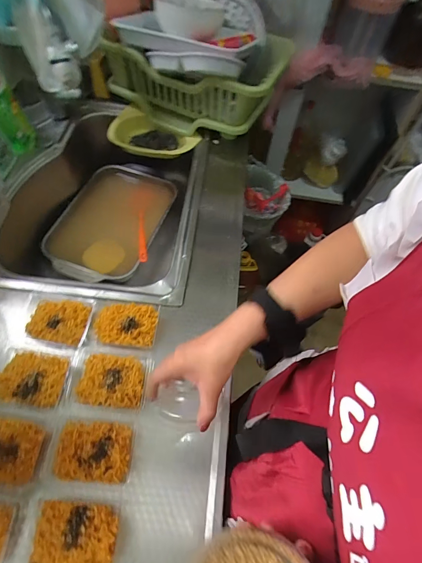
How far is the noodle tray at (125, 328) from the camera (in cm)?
55.6
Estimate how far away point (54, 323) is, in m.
0.536
